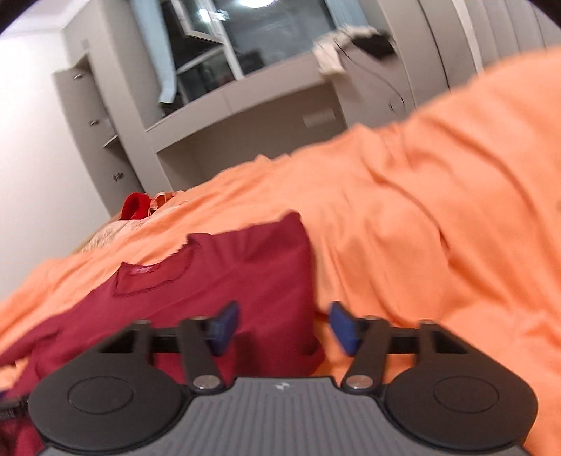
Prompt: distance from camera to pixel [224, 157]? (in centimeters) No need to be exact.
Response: 217 cm

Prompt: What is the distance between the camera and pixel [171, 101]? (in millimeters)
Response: 1642 mm

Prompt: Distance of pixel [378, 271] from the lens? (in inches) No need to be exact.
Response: 7 in

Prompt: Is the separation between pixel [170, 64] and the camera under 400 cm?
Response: Yes

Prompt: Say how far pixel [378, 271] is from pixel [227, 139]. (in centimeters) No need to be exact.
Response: 219 cm

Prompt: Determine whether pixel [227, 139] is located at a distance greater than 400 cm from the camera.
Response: No

